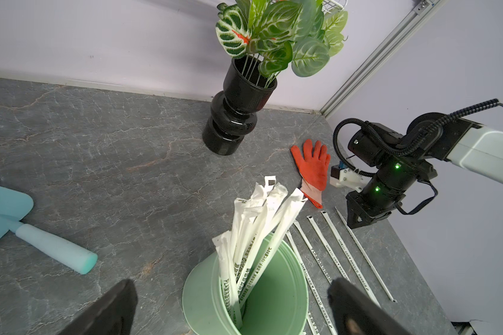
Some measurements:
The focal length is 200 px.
Operator question: is the blue trowel at (1, 217) on the right of the gripper? True or false?
false
If we only count the gripper's forward direction, how far is the blue trowel at (1, 217) from the fingertips?
15.0 cm
